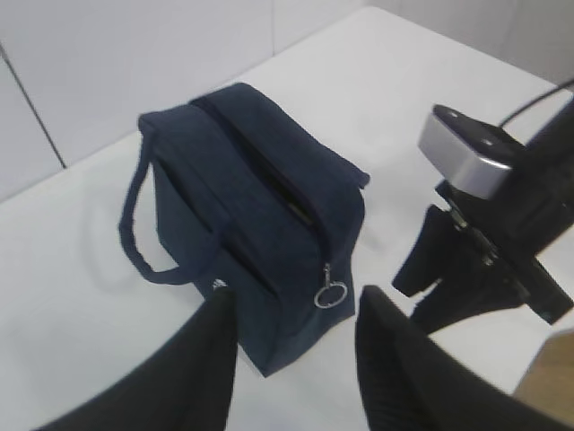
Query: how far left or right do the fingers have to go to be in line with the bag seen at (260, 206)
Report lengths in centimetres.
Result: left: 2.3
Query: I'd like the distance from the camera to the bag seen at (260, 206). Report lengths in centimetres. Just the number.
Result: 31.9
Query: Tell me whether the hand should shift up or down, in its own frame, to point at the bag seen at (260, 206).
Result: down
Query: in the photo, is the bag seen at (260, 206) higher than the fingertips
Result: yes
